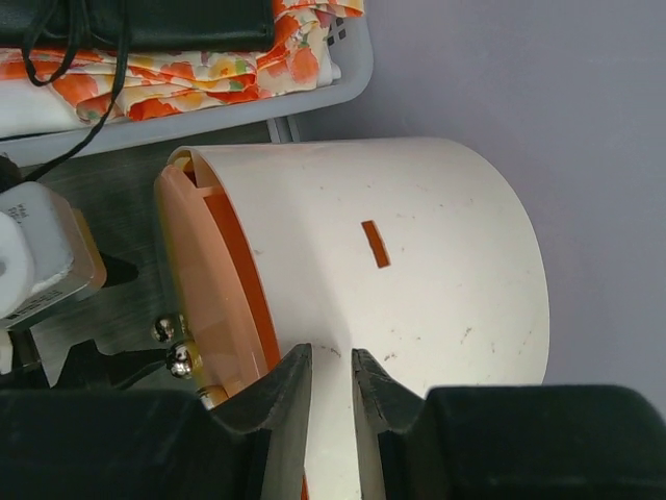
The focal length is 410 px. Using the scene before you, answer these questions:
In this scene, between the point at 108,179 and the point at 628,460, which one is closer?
the point at 628,460

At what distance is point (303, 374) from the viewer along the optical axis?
118 mm

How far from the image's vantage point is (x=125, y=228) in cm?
31.4

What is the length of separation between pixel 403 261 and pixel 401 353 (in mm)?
34

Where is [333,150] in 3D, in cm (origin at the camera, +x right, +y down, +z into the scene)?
(0.0, -4.5, 18.5)

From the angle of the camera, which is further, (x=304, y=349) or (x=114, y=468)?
(x=304, y=349)

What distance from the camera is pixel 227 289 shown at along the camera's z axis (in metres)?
0.151

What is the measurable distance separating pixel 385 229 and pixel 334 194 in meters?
0.024

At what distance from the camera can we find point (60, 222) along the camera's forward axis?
134 mm

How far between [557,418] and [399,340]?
0.372ft

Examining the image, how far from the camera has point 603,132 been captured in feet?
0.653

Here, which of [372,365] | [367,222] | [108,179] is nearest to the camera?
[372,365]

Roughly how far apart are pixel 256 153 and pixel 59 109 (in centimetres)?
13.3

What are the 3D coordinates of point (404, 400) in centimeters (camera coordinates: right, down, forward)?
(1.5, 3.3, 8.9)

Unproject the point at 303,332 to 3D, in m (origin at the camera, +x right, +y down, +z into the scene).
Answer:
(-0.011, 0.028, 0.138)

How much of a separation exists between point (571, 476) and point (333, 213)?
0.419 feet

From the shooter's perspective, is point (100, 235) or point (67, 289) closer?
point (67, 289)

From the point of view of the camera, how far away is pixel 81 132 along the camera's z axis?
22.8 cm

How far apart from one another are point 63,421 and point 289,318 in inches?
3.97

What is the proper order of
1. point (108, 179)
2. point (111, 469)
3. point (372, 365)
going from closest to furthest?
point (111, 469)
point (372, 365)
point (108, 179)

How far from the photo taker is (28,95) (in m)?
0.211

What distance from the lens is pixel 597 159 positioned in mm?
205

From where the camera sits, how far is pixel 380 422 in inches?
3.08
